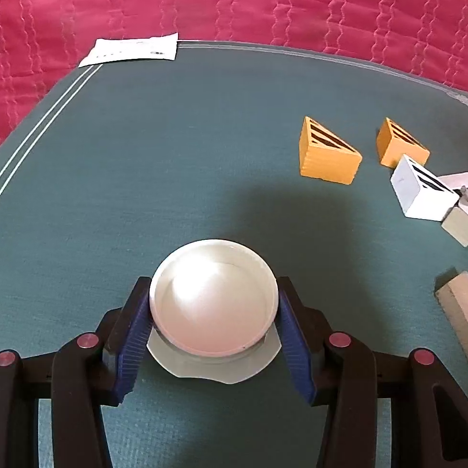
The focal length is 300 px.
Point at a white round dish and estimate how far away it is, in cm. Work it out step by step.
Pixel: (213, 292)
Endpoints: (150, 298), (277, 298)
Size in the image = 277 − 150 = 127 px
Real size ≈ 4.6 cm
Distance = focal length × real size ÷ size in the image = 300 × 4.6 ÷ 127 = 10.9 cm
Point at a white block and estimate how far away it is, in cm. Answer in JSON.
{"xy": [423, 195], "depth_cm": 17.4}
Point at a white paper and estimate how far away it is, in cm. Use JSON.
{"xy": [162, 48], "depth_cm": 40.0}
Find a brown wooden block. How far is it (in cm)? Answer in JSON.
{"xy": [327, 158], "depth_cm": 19.8}
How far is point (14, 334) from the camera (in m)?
0.120
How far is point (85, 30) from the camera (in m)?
0.449
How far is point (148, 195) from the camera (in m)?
0.194
